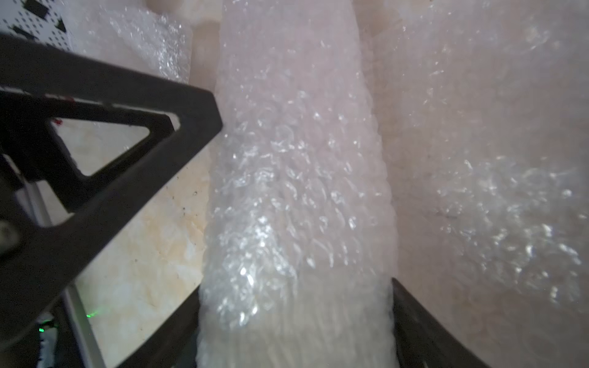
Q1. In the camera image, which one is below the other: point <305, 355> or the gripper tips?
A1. point <305, 355>

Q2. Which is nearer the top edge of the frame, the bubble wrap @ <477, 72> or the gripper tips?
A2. the bubble wrap @ <477, 72>

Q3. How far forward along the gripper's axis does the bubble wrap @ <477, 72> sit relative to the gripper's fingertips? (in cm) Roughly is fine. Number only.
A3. 7

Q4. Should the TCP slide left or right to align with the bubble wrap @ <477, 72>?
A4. right

